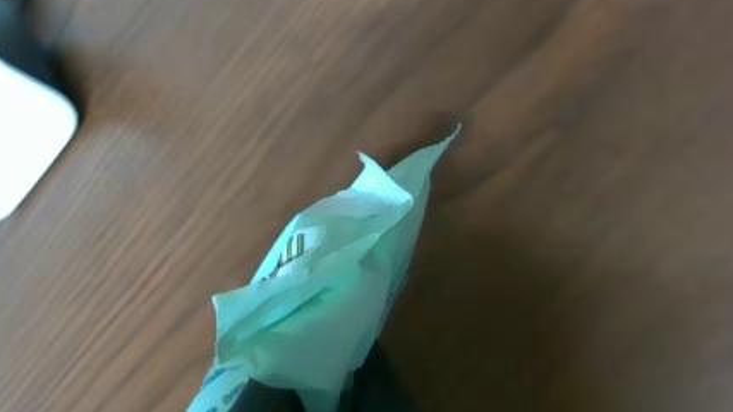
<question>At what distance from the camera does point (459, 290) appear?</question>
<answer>15.4 cm</answer>
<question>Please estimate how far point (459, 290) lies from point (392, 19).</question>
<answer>9.4 cm</answer>
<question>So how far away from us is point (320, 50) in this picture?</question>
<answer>20.2 cm</answer>
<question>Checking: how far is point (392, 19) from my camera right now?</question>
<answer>18.8 cm</answer>
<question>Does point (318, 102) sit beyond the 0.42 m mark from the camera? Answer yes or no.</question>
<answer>No</answer>
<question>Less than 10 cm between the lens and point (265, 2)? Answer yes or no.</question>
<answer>No</answer>
